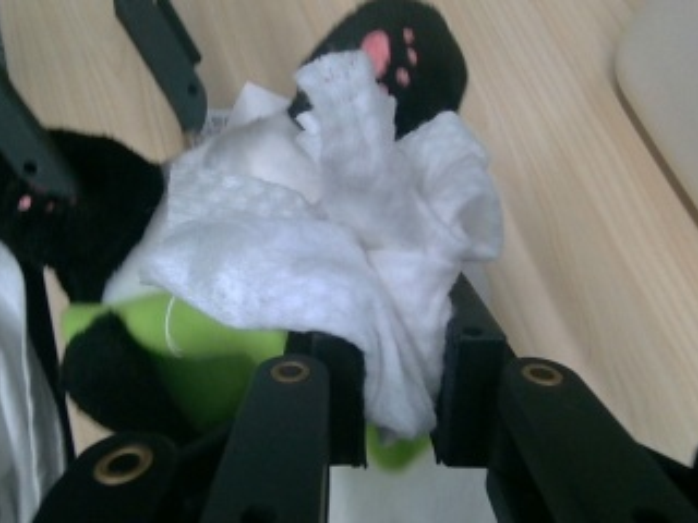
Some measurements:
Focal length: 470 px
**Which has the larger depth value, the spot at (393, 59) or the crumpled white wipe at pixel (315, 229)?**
spot at (393, 59)

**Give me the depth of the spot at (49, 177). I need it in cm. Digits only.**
12.1

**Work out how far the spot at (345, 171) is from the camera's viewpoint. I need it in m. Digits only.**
0.084

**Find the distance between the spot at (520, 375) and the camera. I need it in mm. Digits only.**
70

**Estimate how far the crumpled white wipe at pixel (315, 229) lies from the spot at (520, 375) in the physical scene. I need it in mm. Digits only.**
42

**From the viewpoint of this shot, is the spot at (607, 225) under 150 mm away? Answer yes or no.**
no

